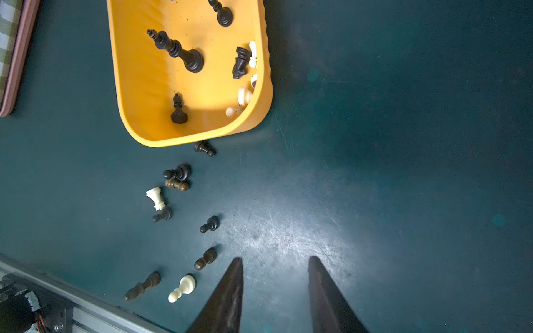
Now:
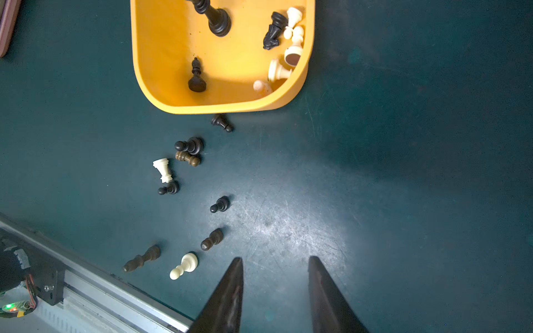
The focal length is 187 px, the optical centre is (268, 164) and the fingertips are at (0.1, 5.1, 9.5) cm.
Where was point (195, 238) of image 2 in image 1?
[191, 260]
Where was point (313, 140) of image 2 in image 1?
[287, 153]
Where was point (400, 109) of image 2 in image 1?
[359, 115]
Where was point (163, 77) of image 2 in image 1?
[146, 116]
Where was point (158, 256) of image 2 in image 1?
[158, 282]
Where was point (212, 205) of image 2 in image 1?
[202, 225]
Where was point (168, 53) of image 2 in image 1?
[150, 94]
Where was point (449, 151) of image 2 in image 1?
[408, 147]
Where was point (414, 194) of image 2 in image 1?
[384, 191]
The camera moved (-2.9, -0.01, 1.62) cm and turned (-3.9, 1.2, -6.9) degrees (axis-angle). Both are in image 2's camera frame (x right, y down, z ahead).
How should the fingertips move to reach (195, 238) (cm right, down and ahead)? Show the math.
In image 1: (191, 260)
Lens distortion: small
With the camera's turn undone = (191, 260) rotated by (3.9, -1.2, 6.9) degrees = (179, 235)
Disparity in x = 179 - 195 = -16 px
Pixels from centre = 179 - 268 = -89 px
Depth = (focal length × move right - pixels from centre × move ahead) / disparity = (187 × (-2.9) - (-89) × 1.62) / (-16) = (-542.3 - (-144.18)) / (-16) = -398.12 / (-16) = 24.9 cm
Right of the camera ≈ -9.8 cm
Down from the camera ≈ 9.3 cm
From the fingertips = (right, down, depth) - fingertips = (-9.8, 9.3, 24.9) - (0.1, 5.1, 9.5) = (-9.9, 4.2, 15.4) cm
Between the fingers? no
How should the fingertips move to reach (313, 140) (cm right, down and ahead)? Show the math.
In image 1: (287, 153)
Lens distortion: small
With the camera's turn undone = (287, 153) rotated by (3.9, -1.2, 6.9) degrees = (285, 142)
Disparity in x = 285 - 313 = -28 px
Pixels from centre = 285 - 268 = 17 px
Depth = (focal length × move right - pixels from centre × move ahead) / disparity = (187 × (-2.9) - 17 × 1.62) / (-28) = (-542.3 - 27.54) / (-28) = -569.84 / (-28) = 20.4 cm
Right of the camera ≈ 4.8 cm
Down from the camera ≈ -2.4 cm
From the fingertips = (right, down, depth) - fingertips = (4.8, -2.4, 20.4) - (0.1, 5.1, 9.5) = (4.7, -7.5, 10.9) cm
Between the fingers? no
